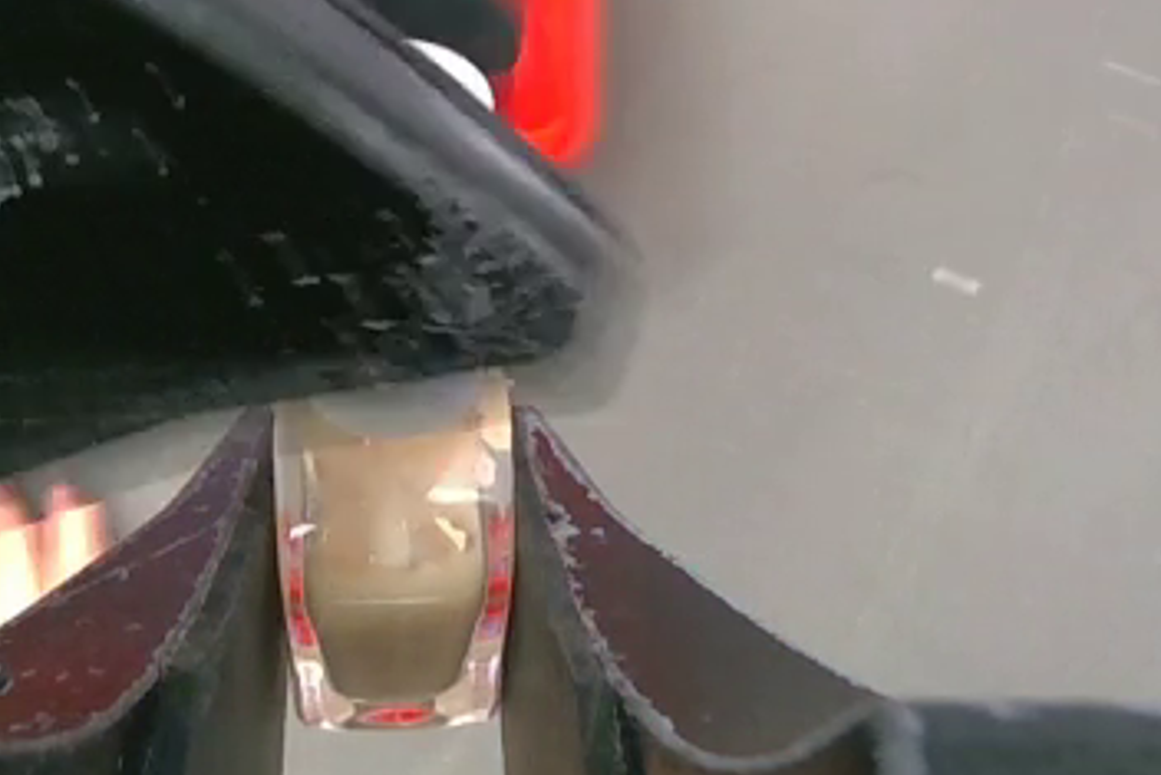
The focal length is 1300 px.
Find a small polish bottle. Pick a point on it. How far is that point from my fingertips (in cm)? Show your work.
Where the fingertips would meet: pixel (402, 434), depth ≈ 14.9 cm
Small polish bottle: pixel (394, 479), depth ≈ 10.8 cm
Ahead = object depth - fingertip depth = 10.8 - 14.9 = -4.1 cm
Right of the fingertips ≈ 0.0 cm
Down from the fingertips ≈ -0.2 cm
Total distance = √(ahead² + right² + down²) = √((-4.1)² + 0.0² + (-0.2)²) = 4.1 cm
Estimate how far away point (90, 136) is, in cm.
7.1
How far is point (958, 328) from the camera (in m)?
0.442
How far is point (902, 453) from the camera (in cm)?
42.8
